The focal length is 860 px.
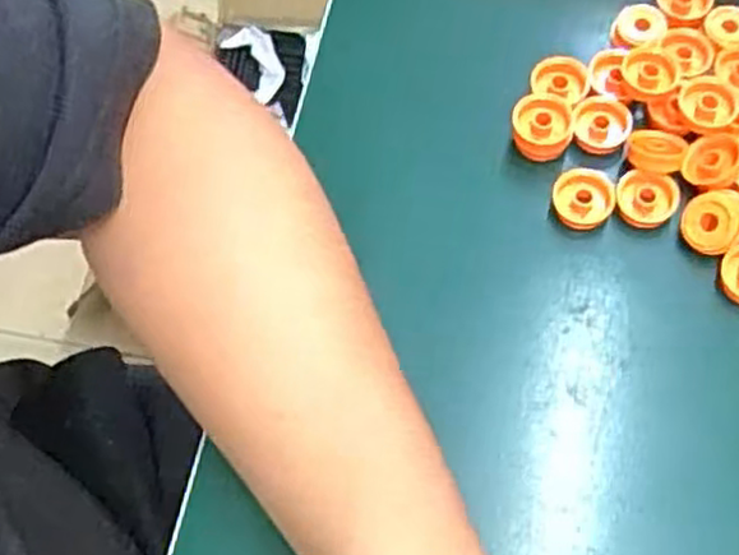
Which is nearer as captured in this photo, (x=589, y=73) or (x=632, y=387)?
(x=632, y=387)

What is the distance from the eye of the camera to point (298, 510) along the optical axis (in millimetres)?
255

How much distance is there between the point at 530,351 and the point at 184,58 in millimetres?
171

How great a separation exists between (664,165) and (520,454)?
13.8 cm

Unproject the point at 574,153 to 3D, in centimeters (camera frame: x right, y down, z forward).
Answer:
(9.0, -5.4, 37.3)

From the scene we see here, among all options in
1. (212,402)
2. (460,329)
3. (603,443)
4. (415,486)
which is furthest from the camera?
(460,329)

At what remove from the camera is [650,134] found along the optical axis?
36.6 cm

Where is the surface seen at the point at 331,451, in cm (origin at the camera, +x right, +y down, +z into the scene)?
(-1.1, 5.1, 25.0)

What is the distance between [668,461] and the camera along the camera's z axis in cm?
31.8

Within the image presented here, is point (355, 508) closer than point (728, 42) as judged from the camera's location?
Yes

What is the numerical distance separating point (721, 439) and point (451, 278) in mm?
128

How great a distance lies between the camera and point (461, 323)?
0.356 metres

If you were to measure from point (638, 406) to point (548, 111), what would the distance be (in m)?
0.131

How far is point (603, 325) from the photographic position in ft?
1.121

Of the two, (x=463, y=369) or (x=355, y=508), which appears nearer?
(x=355, y=508)

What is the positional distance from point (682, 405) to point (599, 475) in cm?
4.5

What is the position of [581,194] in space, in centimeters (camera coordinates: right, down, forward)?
(8.9, -3.5, 35.7)

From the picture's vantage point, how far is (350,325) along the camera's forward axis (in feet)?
0.911

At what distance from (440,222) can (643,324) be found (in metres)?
0.099

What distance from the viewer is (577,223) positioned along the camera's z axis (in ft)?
1.176

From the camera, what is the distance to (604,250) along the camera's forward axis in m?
0.356

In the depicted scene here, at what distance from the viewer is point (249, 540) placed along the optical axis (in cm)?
31.4

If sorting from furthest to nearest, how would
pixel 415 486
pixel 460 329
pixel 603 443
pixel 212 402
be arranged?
pixel 460 329 → pixel 603 443 → pixel 212 402 → pixel 415 486
